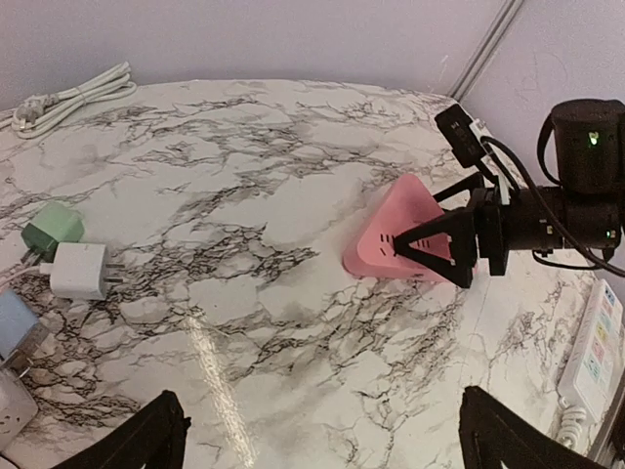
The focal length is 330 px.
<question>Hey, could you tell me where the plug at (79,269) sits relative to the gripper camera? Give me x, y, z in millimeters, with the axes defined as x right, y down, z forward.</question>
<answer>(-178, 21, 201)</answer>
